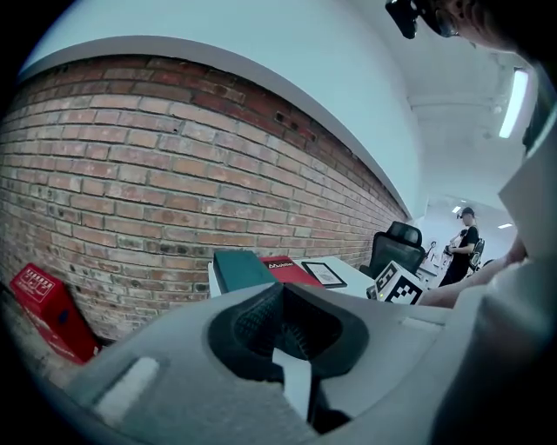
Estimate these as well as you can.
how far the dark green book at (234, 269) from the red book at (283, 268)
211 mm
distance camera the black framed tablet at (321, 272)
603 mm
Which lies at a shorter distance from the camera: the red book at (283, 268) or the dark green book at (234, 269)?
the dark green book
